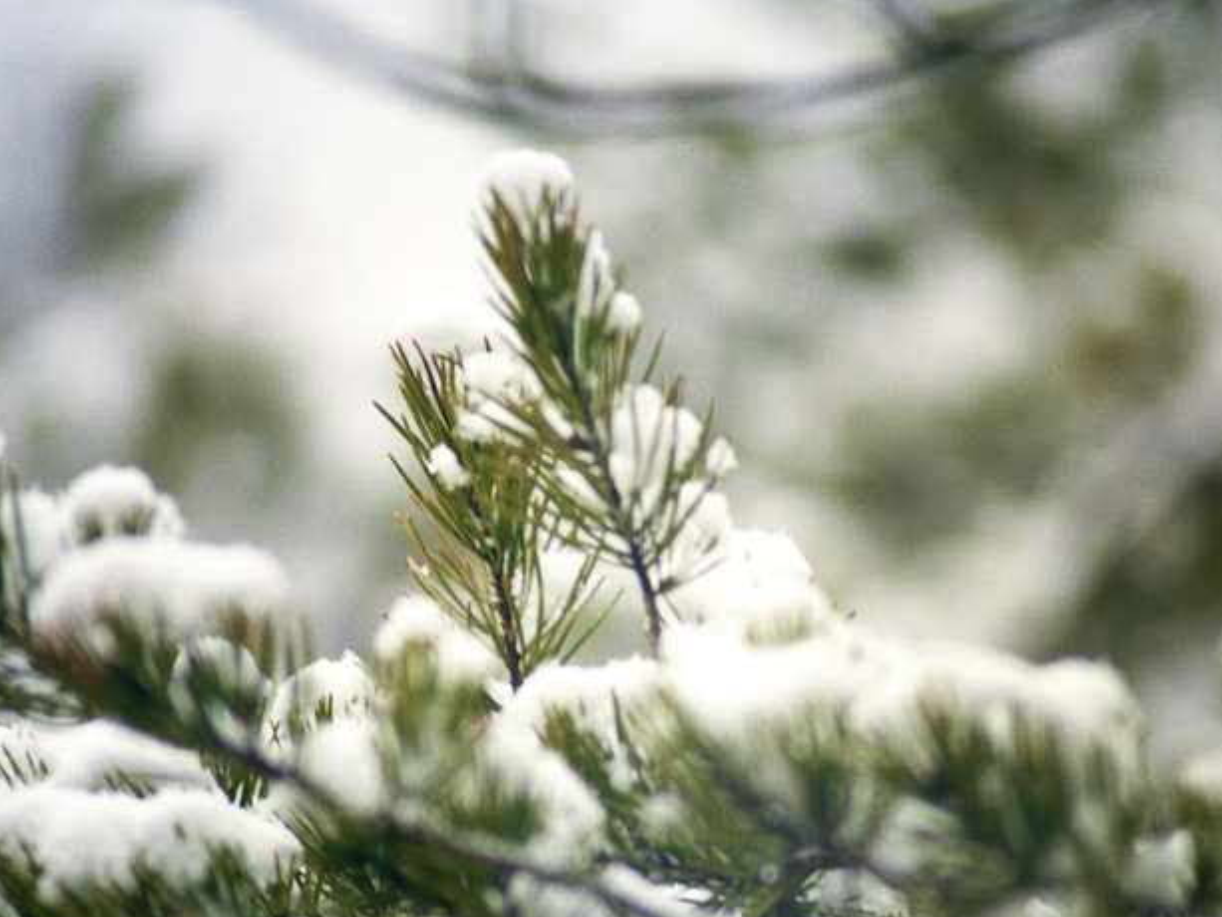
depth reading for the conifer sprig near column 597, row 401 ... 18 inches.
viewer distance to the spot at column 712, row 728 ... 14 inches.
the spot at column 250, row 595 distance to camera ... 14 inches.
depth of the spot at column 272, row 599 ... 14 inches.
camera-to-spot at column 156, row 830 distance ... 16 inches.
